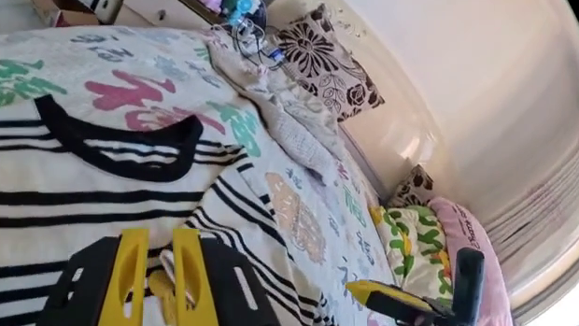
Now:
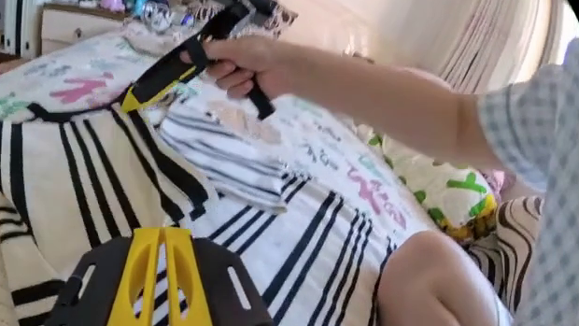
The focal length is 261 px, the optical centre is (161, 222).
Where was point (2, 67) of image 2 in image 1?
[69, 16]
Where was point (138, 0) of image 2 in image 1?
[237, 10]
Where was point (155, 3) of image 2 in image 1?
[252, 21]
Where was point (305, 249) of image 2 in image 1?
out of view
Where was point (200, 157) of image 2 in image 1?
hidden
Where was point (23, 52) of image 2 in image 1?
[98, 9]
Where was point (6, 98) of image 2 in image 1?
[28, 67]
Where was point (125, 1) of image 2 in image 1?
[224, 5]
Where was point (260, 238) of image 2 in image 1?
out of view
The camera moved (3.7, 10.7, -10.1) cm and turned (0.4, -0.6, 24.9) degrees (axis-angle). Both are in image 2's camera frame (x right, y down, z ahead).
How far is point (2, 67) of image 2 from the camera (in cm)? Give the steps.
In image 1: (69, 16)
Lens distortion: too large to triangulate
Estimated depth ≈ 111.4 cm
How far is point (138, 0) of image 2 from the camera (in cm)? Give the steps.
In image 1: (237, 10)
Lens distortion: too large to triangulate
Estimated depth ≈ 107.0 cm
